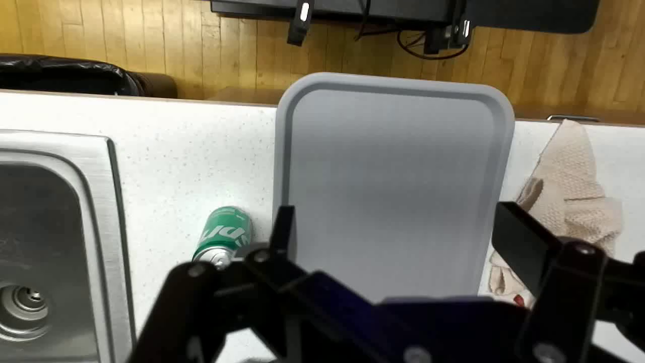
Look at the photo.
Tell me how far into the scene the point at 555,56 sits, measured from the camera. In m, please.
~1.398 metres

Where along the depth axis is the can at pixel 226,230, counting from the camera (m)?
~0.400 metres

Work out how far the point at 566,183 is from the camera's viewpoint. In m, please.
~0.529 metres

